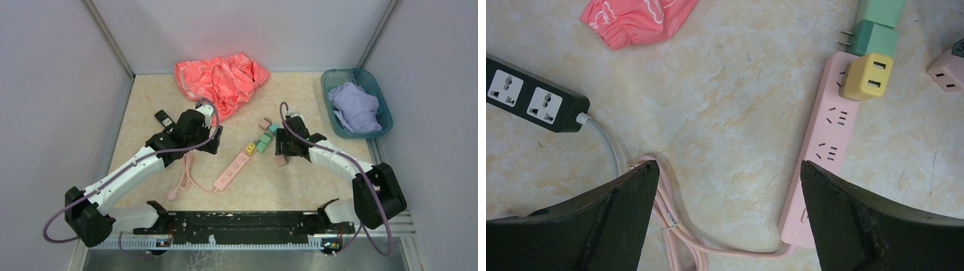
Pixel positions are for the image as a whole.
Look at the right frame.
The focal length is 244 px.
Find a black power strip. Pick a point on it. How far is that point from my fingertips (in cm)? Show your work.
Where the fingertips would meet: pixel (729, 167), depth ≈ 14.9 cm
Black power strip: pixel (531, 96), depth ≈ 27.9 cm
Ahead = object depth - fingertip depth = 27.9 - 14.9 = 13.0 cm
Right of the fingertips ≈ -22.9 cm
Down from the fingertips ≈ -6.5 cm
Total distance = sqrt(ahead^2 + right^2 + down^2) = sqrt(13.0^2 + (-22.9)^2 + (-6.5)^2) = 27.1 cm
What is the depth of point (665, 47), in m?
0.304
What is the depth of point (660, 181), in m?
0.302
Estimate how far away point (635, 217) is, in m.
0.113
